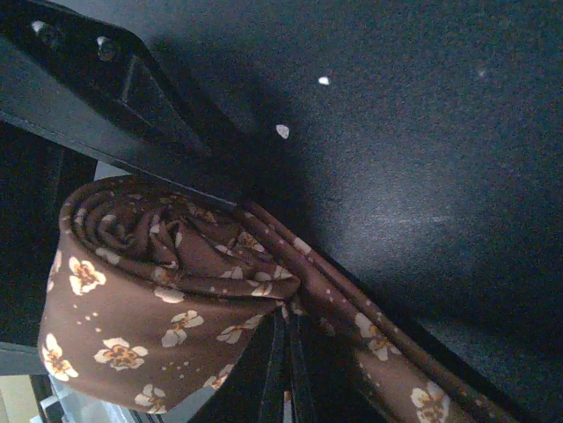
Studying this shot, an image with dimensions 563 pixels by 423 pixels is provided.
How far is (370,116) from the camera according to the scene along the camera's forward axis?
2.85 inches

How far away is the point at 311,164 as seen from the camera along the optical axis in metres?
0.087

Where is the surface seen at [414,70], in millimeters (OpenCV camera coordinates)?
(26, -27, 64)

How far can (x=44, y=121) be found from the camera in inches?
3.03

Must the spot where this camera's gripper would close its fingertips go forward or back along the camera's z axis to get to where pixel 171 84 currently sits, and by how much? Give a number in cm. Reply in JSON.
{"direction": "forward", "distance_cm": 2.1}

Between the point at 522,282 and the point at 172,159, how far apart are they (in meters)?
0.079

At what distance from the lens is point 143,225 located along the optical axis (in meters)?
0.089

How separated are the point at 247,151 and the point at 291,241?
3.0 cm

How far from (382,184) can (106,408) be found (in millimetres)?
374

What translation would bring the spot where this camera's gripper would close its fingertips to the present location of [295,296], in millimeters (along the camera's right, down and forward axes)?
(2, -11, -3)

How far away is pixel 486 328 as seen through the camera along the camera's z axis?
67mm

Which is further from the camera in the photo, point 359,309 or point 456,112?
point 359,309

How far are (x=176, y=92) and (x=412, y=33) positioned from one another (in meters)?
0.080

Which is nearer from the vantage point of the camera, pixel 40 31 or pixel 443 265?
pixel 443 265

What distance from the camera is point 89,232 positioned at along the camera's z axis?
8.1 centimetres

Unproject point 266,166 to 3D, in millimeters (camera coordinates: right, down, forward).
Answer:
(-3, -13, 98)

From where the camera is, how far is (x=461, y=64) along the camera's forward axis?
0.058 metres

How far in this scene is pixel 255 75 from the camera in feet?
0.302

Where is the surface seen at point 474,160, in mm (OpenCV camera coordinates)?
(35, -9, 61)

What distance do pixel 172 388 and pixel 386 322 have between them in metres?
0.059

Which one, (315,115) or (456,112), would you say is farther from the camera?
(315,115)

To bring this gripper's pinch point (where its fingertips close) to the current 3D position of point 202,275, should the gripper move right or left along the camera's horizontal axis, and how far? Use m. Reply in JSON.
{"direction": "left", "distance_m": 0.022}

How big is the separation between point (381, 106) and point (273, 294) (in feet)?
0.167

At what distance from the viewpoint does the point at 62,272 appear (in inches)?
3.14

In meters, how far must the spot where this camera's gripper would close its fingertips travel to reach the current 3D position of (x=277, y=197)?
0.038
